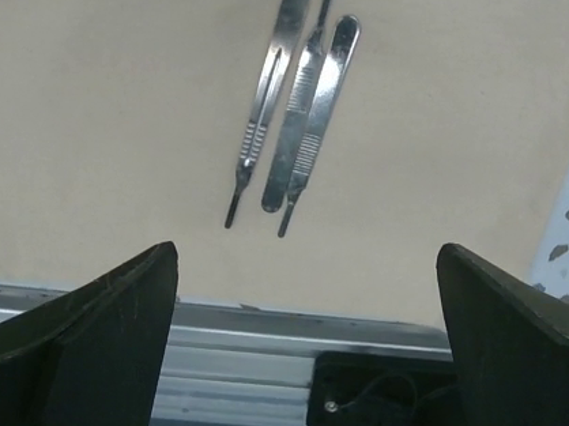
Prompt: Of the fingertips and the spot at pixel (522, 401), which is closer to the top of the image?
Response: The fingertips.

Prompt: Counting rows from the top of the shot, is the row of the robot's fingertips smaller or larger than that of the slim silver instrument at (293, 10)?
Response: Larger.

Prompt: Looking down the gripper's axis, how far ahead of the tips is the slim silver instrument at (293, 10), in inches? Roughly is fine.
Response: Approx. 5 inches.

